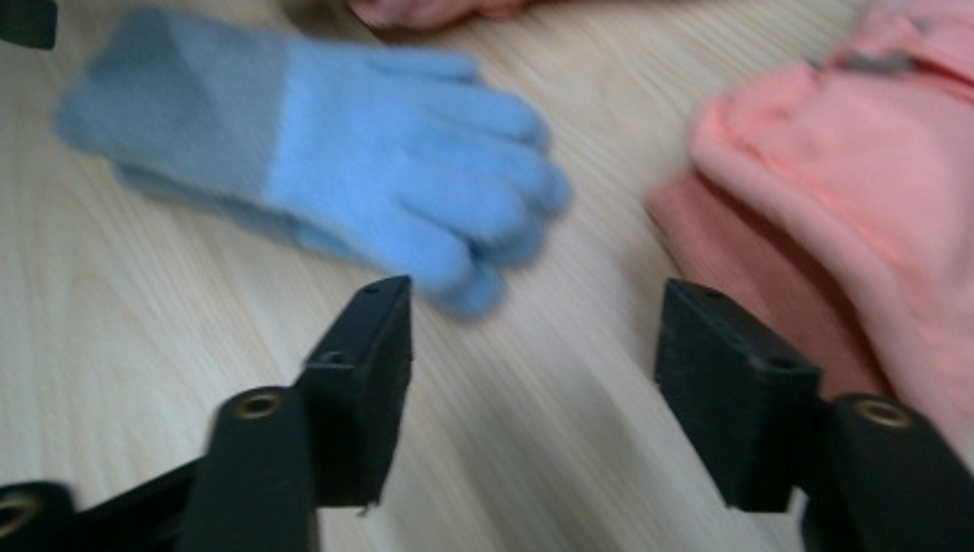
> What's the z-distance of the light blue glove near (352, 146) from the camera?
~13.6 centimetres.
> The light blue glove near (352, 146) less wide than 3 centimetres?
No.
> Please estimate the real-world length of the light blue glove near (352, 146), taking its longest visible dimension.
~13.3 centimetres.
